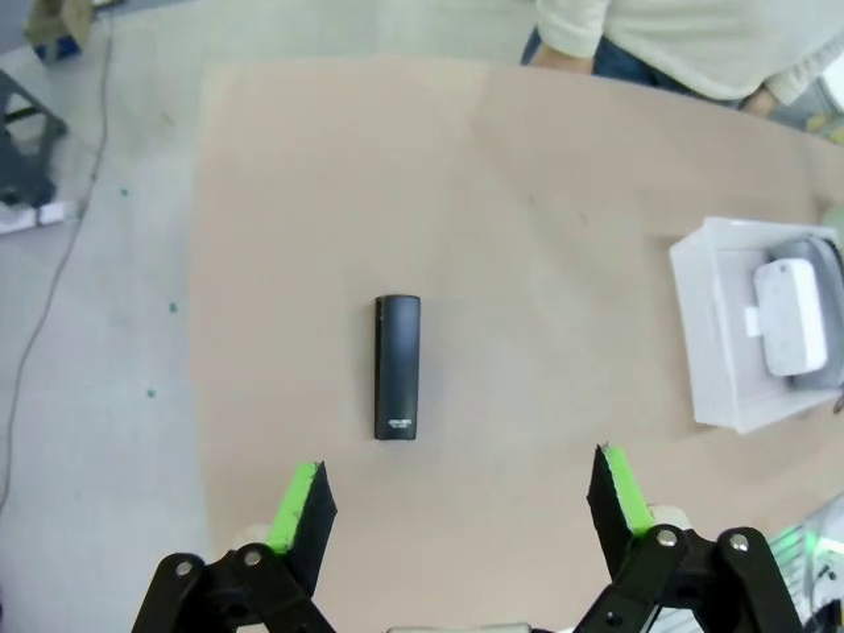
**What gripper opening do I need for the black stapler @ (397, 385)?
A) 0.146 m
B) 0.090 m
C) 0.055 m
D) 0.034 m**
D

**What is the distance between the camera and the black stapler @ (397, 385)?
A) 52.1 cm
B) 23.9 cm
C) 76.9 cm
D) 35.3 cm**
D

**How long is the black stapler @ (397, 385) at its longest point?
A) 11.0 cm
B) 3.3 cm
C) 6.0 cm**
A

